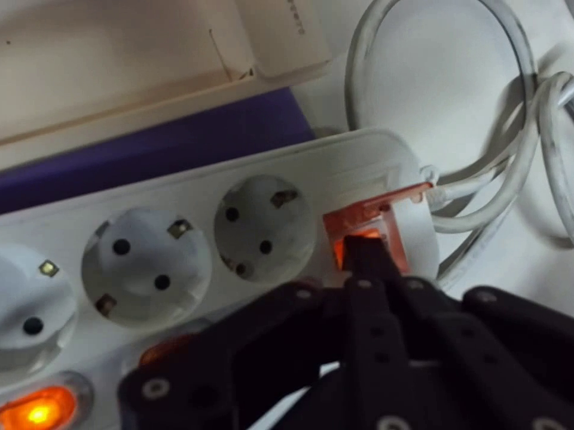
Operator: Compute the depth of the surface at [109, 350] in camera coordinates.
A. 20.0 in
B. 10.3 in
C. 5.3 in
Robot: C.
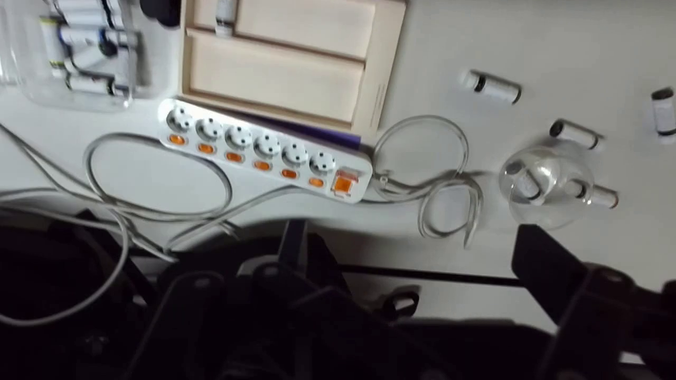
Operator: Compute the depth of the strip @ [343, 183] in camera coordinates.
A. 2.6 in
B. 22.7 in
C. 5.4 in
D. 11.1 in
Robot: B.
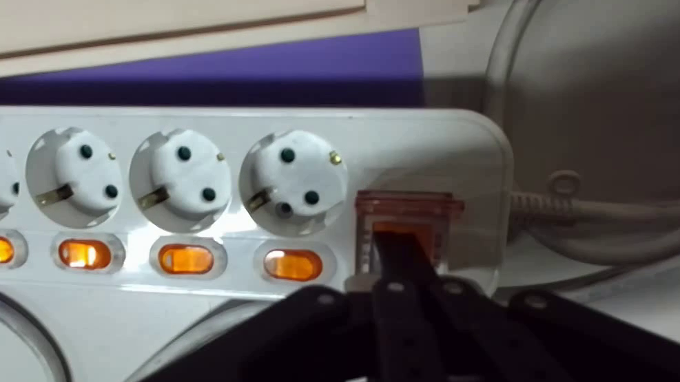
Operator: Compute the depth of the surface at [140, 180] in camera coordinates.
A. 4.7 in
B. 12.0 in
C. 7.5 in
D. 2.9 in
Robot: C.
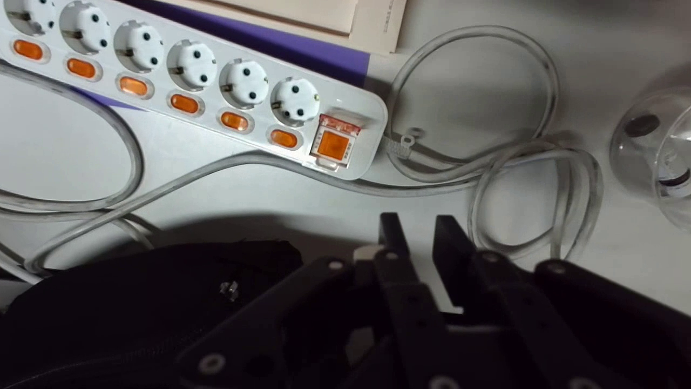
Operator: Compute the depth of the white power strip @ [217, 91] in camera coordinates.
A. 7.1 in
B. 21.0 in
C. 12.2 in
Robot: C.
